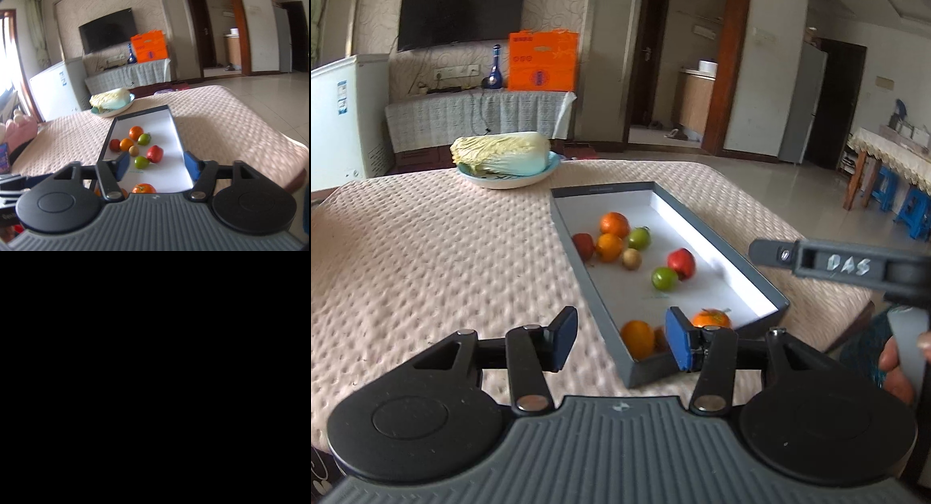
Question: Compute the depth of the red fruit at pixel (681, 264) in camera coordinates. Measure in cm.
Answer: 32.5 centimetres

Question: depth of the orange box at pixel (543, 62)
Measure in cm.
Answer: 144.7 centimetres

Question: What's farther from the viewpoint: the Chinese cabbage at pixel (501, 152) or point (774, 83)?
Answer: Point (774, 83)

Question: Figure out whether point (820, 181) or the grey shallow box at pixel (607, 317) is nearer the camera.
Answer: The grey shallow box at pixel (607, 317)

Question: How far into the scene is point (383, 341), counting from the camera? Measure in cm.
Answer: 21.0 centimetres

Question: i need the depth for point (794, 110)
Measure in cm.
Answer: 262.1 centimetres

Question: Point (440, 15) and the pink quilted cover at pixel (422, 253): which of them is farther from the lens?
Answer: Point (440, 15)

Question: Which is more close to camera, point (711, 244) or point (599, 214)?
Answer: Point (711, 244)

